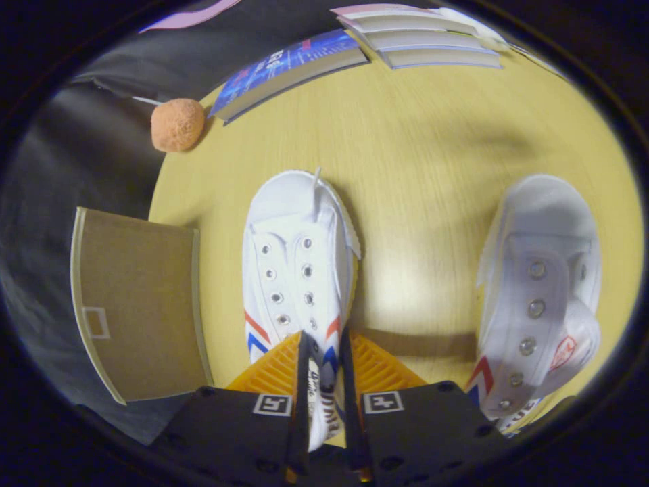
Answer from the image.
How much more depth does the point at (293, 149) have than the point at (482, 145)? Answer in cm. Approx. 8.8 centimetres.
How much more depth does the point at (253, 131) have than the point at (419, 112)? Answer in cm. Approx. 10.1 centimetres.
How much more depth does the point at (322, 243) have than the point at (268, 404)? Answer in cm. Approx. 7.3 centimetres.
